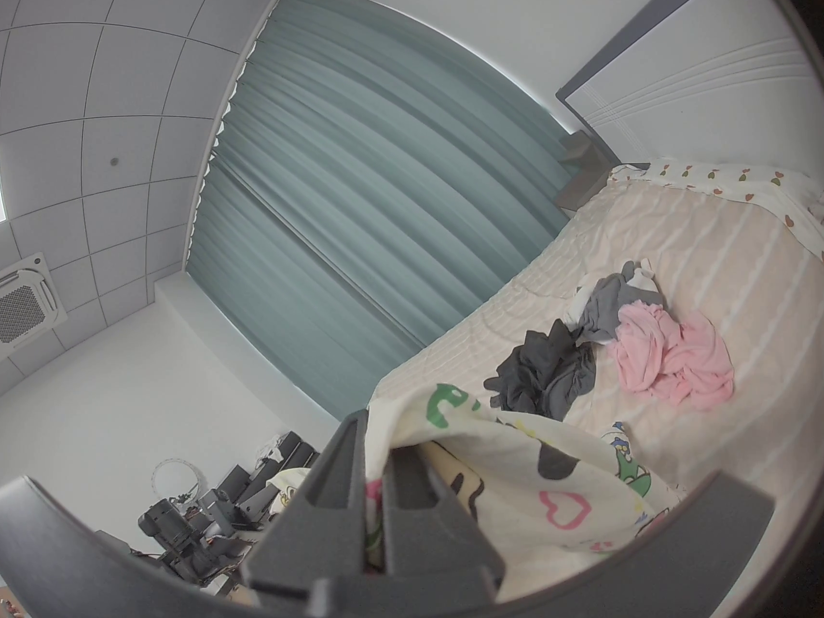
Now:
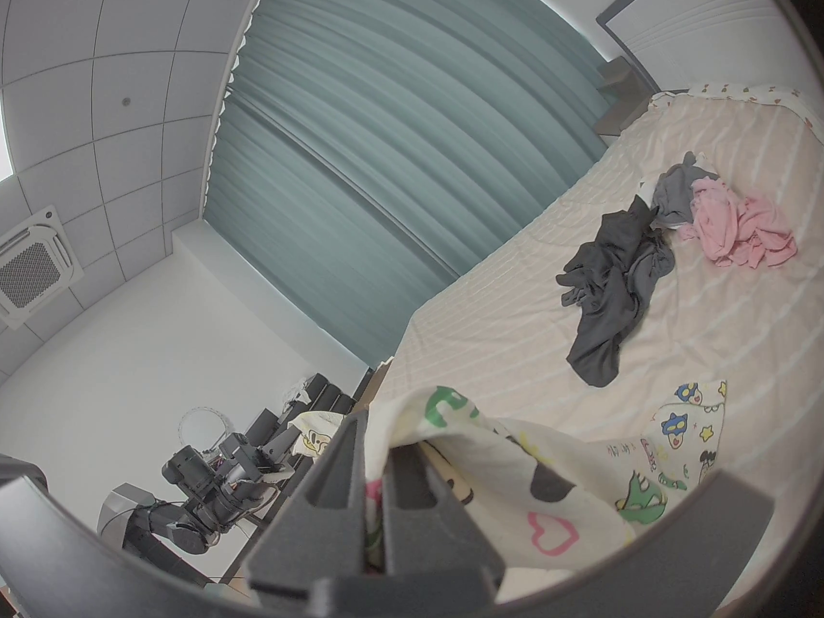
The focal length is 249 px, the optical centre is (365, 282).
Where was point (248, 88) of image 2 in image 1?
[230, 155]
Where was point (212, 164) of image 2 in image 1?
[196, 221]
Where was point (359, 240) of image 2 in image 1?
[330, 307]
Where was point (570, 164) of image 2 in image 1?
[530, 239]
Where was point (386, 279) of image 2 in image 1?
[356, 345]
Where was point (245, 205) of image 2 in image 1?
[225, 264]
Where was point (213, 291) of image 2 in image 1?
[191, 343]
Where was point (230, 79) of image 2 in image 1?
[215, 143]
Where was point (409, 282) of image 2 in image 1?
[378, 347]
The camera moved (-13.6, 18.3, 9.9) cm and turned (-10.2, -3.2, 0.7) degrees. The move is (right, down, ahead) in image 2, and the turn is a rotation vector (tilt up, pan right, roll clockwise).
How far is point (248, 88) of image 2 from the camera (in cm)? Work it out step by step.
In image 1: (230, 155)
Lens distortion: too large to triangulate
Depth by eye ≈ 165.0 cm
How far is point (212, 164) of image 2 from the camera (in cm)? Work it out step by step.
In image 1: (196, 221)
Lens distortion: too large to triangulate
Depth by eye ≈ 229.6 cm
